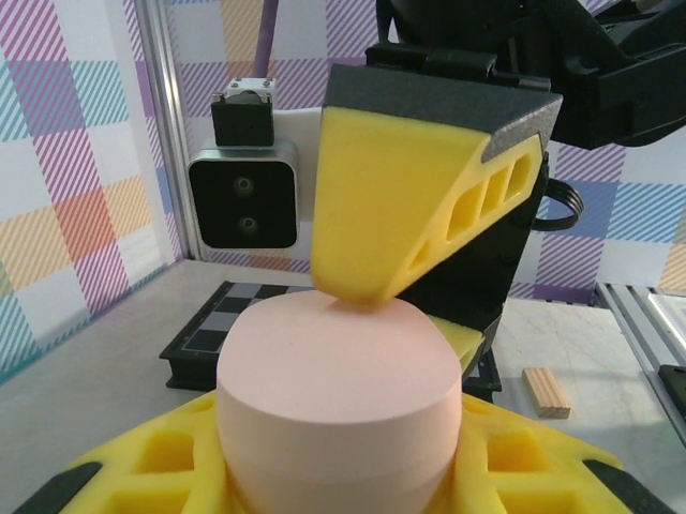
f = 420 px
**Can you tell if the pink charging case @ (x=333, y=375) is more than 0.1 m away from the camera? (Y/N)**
N

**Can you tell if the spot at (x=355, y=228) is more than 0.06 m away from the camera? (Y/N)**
Y

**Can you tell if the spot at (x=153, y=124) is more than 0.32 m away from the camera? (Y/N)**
Y

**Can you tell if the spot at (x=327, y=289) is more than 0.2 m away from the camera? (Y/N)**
N

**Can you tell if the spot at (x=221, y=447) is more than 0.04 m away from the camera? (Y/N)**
Y

